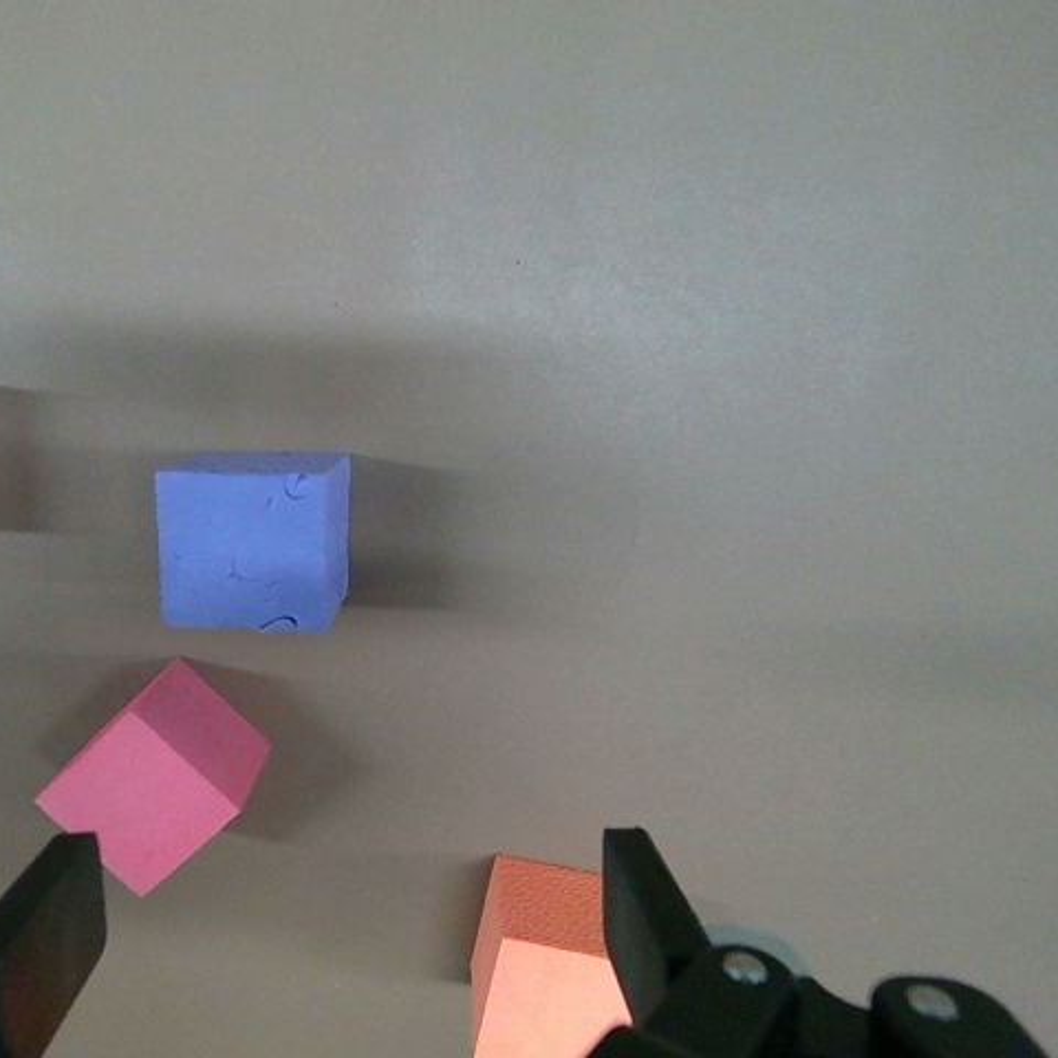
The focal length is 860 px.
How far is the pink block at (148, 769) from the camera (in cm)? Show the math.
Real size ≈ 5.9 cm
Edge pixels: (106, 726), (213, 834)
Size in the image = √((213 − 106)² + (834 − 726)²) = 152 px
Depth = focal length × real size ÷ size in the image = 860 × 5.9 ÷ 152 = 33.4 cm
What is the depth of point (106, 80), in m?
0.330
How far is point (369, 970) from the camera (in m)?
0.413
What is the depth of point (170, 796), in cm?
33.1
